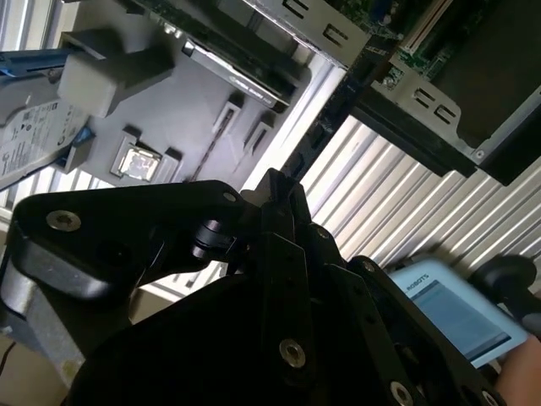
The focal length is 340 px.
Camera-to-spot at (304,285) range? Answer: 8 cm
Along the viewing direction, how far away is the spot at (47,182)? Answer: 38 cm
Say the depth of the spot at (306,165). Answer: 14 cm
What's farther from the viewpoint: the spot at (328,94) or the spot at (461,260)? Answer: The spot at (461,260)
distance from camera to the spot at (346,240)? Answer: 41 cm
